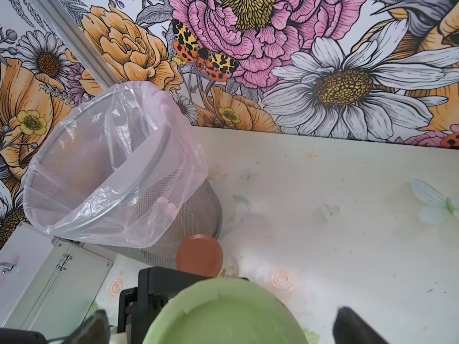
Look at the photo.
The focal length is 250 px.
horizontal and vertical gripper correction for the green lid at pixel (224,338): right: 1 millimetre, down: 25 millimetres
the green lid at pixel (224,338) distance from viewpoint: 114 millimetres
